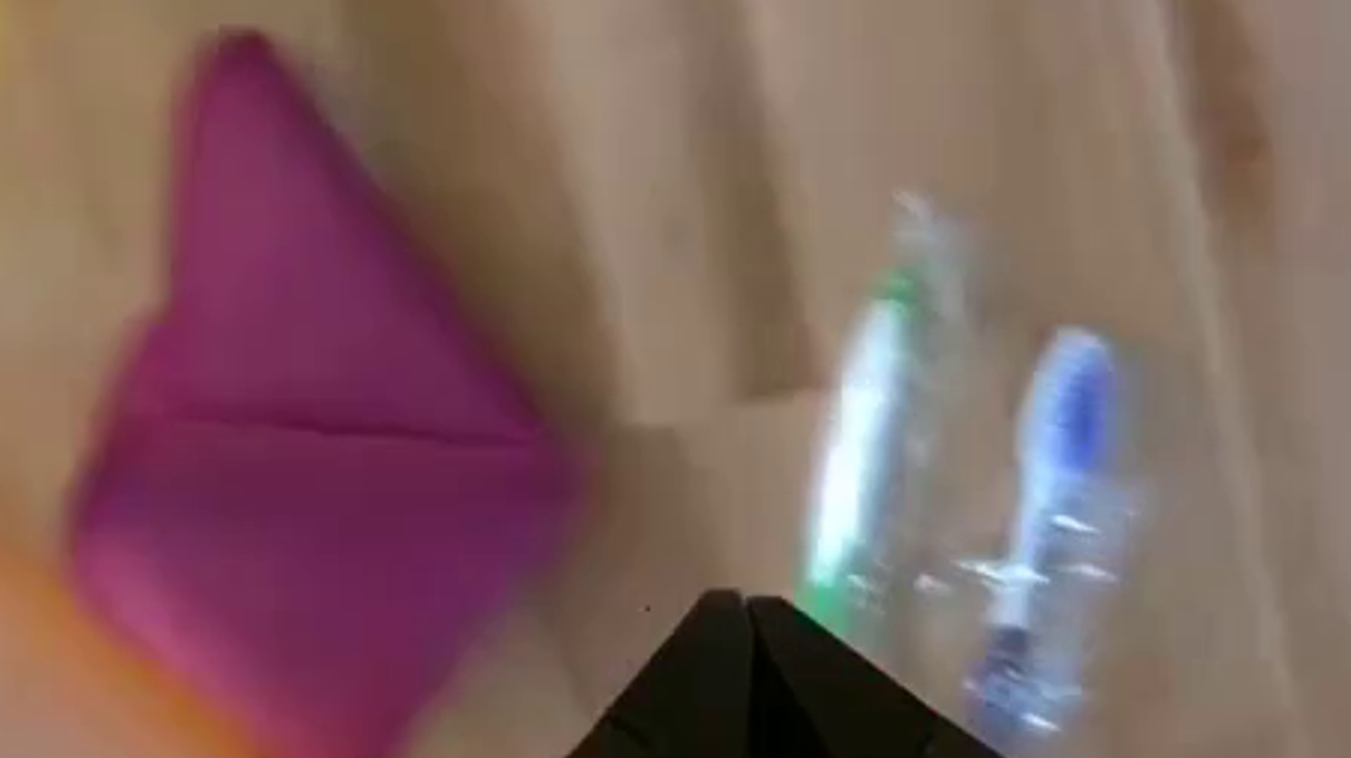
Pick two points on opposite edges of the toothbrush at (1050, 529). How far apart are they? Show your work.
Real size ≈ 9.3 cm
Edges: (1013, 738), (1086, 331)
Size in pixels = sqrt((1086 - 1013)^2 + (738 - 331)^2) = 413 px
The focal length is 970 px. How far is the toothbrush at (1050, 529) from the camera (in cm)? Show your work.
Distance from the camera = focal length * real size / size in pixels = 970 * 9.3 / 413 = 21.8 cm
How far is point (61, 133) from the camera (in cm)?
22.8
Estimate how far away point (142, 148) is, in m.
0.227
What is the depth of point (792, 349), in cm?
21.9
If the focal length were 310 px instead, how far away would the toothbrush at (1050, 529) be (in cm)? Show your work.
Distance from the camera = focal length * real size / size in pixels = 310 * 9.3 / 413 = 7.0 cm
